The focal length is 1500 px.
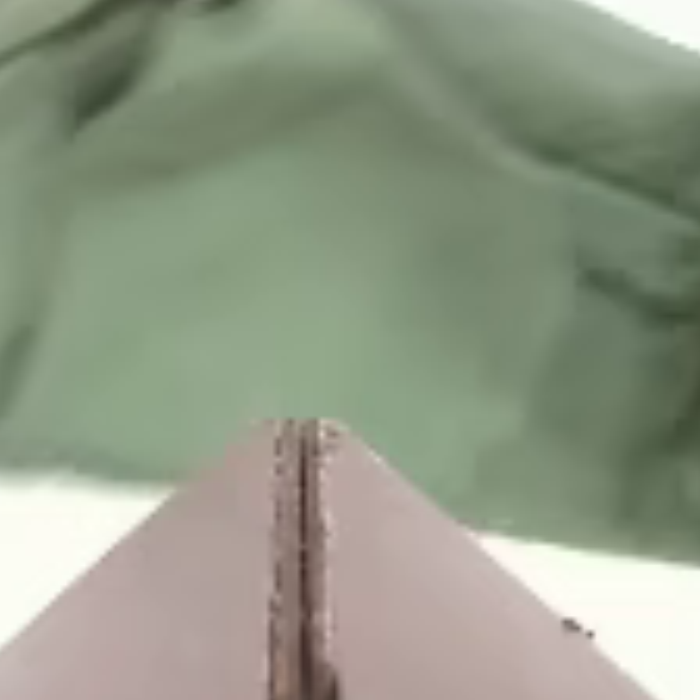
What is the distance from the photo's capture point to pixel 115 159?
37.8 cm

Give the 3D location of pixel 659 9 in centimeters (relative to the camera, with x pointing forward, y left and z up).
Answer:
(50.1, -10.4, 11.5)

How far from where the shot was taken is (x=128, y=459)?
0.40 metres

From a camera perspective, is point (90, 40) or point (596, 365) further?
point (596, 365)

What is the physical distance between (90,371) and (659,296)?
0.713 ft

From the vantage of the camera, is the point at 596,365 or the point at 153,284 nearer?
the point at 153,284

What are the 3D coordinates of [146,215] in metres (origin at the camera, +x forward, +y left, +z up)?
(0.389, 0.053, 0.035)

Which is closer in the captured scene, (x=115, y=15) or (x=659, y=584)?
(x=115, y=15)

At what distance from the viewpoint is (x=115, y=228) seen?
15.10 inches

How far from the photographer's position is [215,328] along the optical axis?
0.41 m

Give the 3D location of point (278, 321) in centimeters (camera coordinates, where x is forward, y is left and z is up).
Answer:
(41.8, 2.0, 0.8)

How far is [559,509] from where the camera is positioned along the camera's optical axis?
1.624 feet

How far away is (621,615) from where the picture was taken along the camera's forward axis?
51.5 cm

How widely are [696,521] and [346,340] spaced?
17.1 cm

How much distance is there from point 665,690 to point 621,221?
16.5 cm

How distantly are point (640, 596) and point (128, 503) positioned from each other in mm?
204

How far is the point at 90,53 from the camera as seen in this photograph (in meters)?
0.37

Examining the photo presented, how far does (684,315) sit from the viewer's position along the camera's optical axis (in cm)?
52.5

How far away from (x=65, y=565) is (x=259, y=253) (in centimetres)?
9.8

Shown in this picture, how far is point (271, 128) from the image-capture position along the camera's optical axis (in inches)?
16.01

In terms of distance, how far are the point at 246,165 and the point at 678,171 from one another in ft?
0.58
